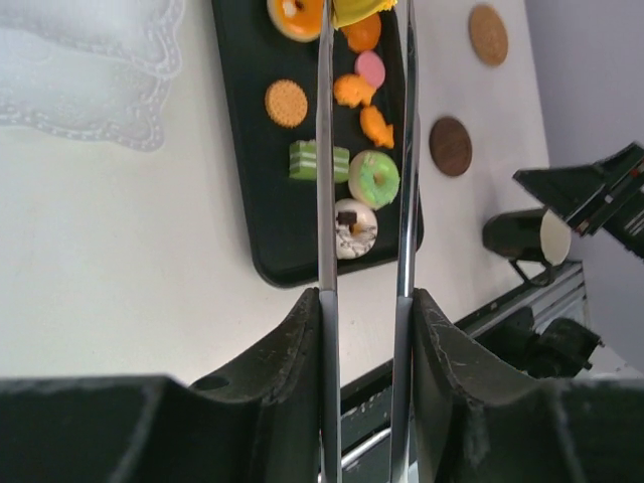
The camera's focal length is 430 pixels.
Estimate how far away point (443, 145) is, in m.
0.632
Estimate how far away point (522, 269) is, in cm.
75.7
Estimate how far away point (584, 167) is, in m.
0.436
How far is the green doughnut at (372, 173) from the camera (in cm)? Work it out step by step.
Physical size ≈ 6.7 cm
Edges: (372, 207), (376, 151)
Apparent size = √((376 − 372)² + (207 − 151)²) = 56 px
Distance from the camera = focal length × physical size / apparent size = 430 × 6.7 / 56 = 51.4 cm
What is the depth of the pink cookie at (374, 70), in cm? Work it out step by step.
Physical size ≈ 4.2 cm
Edges: (358, 57), (384, 78)
Apparent size = √((384 − 358)² + (78 − 57)²) = 33 px
Distance from the camera = focal length × physical size / apparent size = 430 × 4.2 / 33 = 54.7 cm
